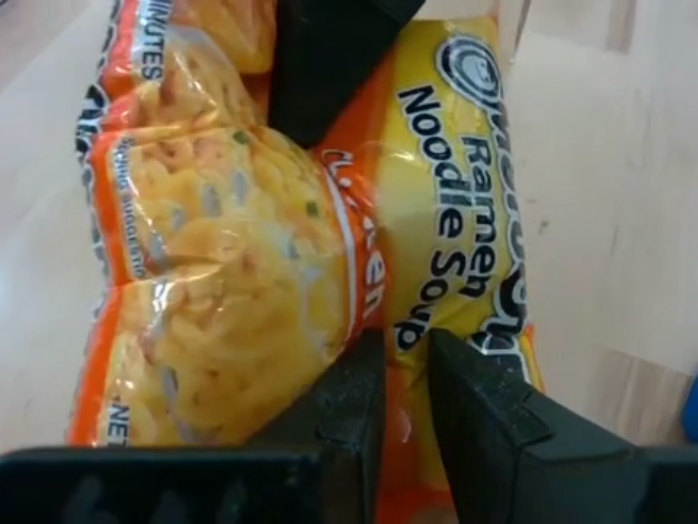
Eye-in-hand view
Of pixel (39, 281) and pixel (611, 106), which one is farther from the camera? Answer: Pixel (611, 106).
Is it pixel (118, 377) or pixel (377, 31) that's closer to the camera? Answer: Pixel (118, 377).
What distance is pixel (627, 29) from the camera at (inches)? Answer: 7.6 in.
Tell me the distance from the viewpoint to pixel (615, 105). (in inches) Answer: 6.8 in.
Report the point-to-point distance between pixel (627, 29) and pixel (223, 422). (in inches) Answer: 8.6 in.
